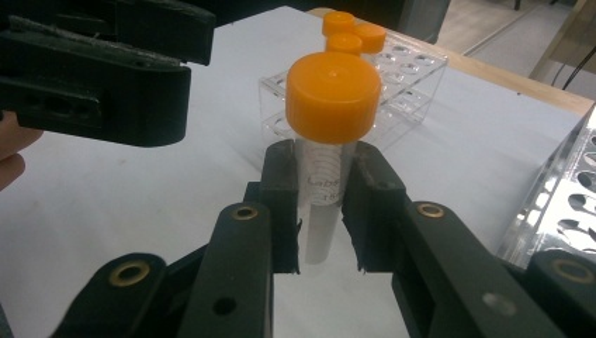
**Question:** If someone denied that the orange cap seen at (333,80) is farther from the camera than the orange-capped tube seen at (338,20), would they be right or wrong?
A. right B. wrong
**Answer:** A

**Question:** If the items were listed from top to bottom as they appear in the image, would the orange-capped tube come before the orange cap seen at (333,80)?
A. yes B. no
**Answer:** A

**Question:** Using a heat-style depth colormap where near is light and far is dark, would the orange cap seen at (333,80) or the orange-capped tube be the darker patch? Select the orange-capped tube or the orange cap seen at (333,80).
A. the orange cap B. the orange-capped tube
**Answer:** B

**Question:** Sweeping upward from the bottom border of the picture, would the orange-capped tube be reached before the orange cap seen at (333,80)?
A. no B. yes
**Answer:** A

